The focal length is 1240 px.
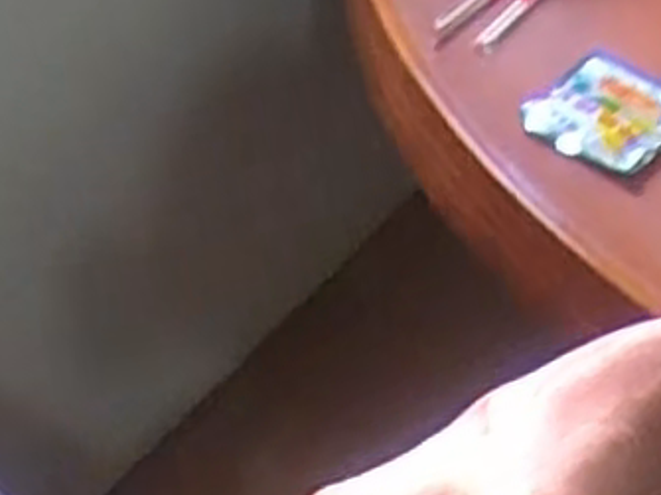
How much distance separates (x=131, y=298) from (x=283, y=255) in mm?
299

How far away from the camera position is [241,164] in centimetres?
159.9

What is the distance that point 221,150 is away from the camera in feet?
5.044

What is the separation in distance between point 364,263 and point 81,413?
1.572 ft

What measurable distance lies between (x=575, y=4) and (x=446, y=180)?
0.804 ft

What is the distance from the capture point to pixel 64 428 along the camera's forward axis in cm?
155.4

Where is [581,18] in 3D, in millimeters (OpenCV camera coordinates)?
(189, -174, 965)

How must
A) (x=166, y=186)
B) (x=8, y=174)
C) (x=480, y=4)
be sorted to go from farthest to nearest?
(x=166, y=186) > (x=8, y=174) > (x=480, y=4)

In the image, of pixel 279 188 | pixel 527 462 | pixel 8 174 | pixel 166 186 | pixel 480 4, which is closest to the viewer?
pixel 527 462

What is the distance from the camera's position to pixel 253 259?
1679 millimetres

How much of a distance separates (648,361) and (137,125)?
1161mm

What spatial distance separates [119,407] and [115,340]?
0.132 meters

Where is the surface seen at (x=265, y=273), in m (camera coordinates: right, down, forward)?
(-0.091, 0.035, 1.705)

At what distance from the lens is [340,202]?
1.783 m

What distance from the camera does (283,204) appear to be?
170.6 centimetres

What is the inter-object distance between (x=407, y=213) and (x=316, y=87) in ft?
1.003

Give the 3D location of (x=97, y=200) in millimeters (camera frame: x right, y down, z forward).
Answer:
(-267, -54, 1403)

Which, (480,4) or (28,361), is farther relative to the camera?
(28,361)

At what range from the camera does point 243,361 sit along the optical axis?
68.32 inches

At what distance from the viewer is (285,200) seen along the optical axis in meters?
1.710

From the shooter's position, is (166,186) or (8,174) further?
(166,186)

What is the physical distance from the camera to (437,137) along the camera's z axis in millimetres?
1143

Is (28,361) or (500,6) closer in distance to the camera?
(500,6)
